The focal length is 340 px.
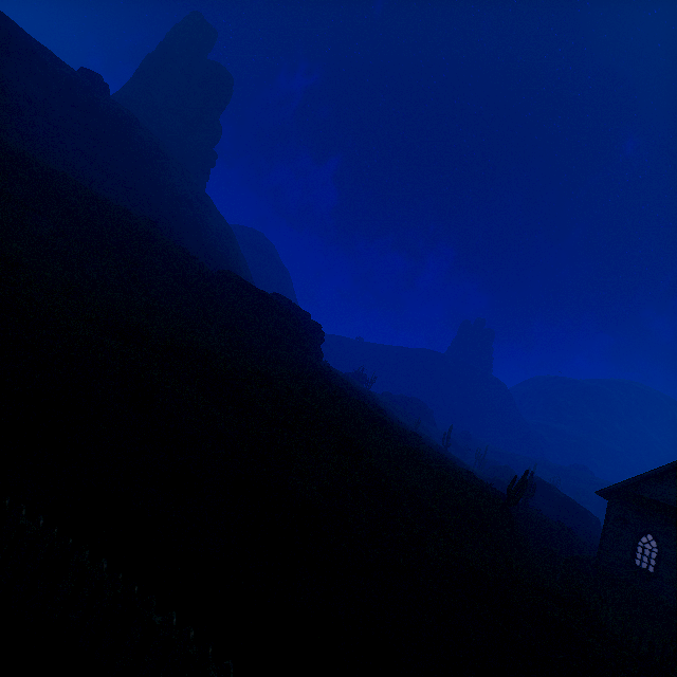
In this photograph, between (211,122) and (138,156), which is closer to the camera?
(138,156)

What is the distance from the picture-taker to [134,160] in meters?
44.3

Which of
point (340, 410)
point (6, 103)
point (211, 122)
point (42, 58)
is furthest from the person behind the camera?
point (211, 122)

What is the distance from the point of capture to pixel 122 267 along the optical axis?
23297mm

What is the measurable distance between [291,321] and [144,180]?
27790mm

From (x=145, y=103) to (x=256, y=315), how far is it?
2043 inches

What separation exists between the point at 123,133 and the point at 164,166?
6.15 meters

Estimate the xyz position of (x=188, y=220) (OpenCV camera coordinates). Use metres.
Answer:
(-22.14, -17.44, 50.06)

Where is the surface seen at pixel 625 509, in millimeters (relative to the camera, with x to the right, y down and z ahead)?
(16982, 10102, 20016)

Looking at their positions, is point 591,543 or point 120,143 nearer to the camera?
point 591,543

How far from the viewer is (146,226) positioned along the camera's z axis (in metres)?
33.3

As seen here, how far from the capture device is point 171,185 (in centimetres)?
4909

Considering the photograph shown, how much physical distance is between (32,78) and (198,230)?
22.0m

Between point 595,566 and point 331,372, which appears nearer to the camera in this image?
point 595,566

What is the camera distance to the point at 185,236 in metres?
45.9

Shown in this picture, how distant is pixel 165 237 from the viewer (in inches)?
1453

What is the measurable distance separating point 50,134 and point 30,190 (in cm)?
1998

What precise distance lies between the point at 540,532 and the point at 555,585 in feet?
46.5

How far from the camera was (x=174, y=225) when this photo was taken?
44406 millimetres

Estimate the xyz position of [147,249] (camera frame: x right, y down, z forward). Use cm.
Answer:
(-1488, -696, 2638)

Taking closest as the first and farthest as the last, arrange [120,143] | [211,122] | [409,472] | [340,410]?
[409,472]
[340,410]
[120,143]
[211,122]

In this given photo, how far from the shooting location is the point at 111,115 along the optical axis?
43094mm

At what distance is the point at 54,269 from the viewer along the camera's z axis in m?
17.1
